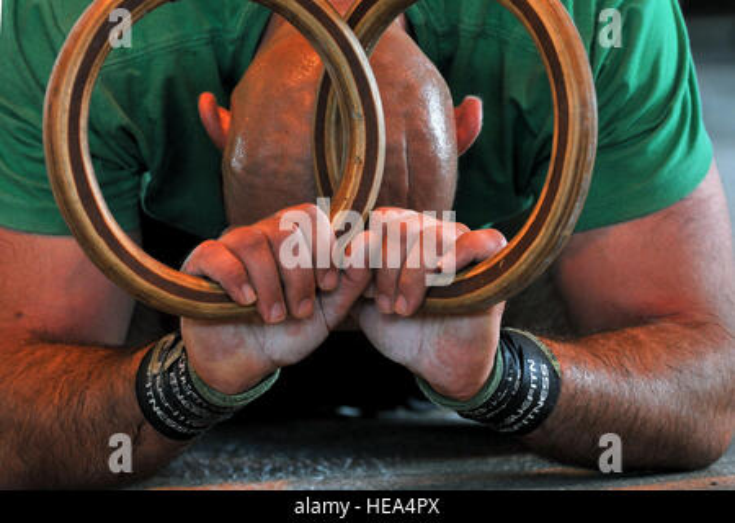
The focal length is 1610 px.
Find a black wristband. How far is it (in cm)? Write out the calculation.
Location: (183, 393)
Endpoints: (138, 375), (232, 414)
Size in pixels = √((232 - 138)² + (414 - 375)²) = 102 px
Physical size ≈ 7.2 cm
Distance = focal length × physical size / size in pixels = 1610 × 7.2 / 102 = 113.6 cm
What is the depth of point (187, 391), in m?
1.108
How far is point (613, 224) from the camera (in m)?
1.306
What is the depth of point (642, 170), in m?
1.296
